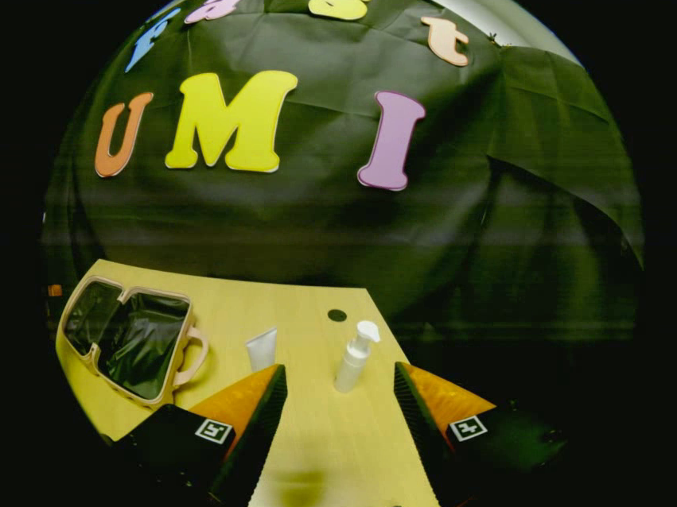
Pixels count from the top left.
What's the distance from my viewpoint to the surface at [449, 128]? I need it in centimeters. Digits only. 74.4
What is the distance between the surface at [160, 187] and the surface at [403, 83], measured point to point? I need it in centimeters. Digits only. 81.4
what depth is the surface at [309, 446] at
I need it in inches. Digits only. 12.7
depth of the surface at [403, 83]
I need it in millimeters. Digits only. 624
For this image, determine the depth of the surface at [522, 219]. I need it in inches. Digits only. 32.5
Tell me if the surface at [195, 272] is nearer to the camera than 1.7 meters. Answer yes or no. Yes.
